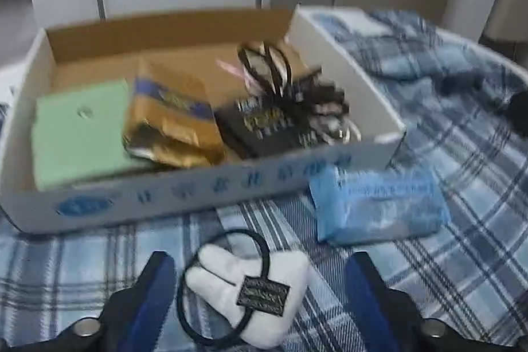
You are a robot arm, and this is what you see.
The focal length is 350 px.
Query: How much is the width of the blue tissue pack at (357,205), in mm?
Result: 39 millimetres
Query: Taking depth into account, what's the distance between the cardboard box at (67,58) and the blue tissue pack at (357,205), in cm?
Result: 27.1 centimetres
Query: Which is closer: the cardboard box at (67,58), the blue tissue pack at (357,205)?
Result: the blue tissue pack
